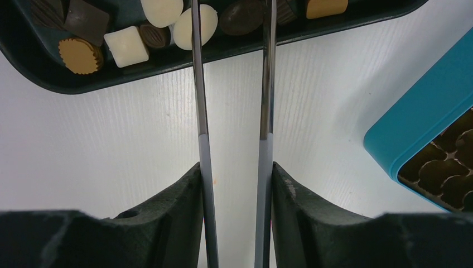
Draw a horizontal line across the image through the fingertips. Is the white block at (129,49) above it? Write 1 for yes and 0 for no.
1.
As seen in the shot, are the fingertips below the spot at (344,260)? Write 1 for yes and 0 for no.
0.
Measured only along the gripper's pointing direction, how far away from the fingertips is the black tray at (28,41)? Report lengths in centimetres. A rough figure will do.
Approximately 10 cm.
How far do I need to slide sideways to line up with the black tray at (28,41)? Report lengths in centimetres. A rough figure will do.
That's 17 cm left.
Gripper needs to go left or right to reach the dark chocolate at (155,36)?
My answer: left.
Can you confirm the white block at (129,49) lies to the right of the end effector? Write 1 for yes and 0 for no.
0
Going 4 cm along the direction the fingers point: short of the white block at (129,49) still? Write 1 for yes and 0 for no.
1
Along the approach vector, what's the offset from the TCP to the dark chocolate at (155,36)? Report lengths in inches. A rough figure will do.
4 in in the pointing direction.
